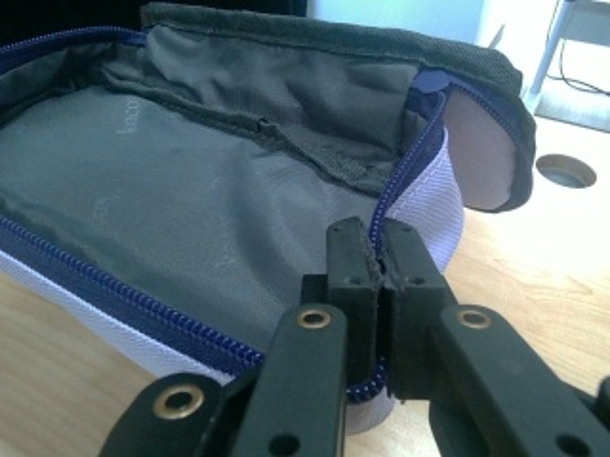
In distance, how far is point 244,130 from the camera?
0.595 ft

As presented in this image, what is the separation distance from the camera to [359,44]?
0.16 meters

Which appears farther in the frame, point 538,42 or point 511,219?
point 538,42

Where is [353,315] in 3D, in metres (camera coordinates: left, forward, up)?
(-0.009, 0.076, -0.016)

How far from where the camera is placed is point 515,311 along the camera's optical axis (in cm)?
24.5

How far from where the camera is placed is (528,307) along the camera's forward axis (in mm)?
246

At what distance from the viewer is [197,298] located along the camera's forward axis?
0.358 feet

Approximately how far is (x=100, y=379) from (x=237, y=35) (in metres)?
0.19

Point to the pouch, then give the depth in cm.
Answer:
(121, 179), 17.0 cm

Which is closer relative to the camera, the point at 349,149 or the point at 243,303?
the point at 243,303

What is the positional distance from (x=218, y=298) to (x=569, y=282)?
245 millimetres

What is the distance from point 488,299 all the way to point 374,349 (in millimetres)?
204

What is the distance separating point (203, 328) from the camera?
0.09 m

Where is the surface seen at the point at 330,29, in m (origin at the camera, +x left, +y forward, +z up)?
(-0.011, 0.165, 0.080)

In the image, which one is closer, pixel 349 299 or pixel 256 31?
pixel 349 299

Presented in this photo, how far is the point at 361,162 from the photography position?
6.15 inches

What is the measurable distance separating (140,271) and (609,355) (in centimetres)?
24.7

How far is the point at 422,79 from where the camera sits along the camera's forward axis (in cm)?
14.1
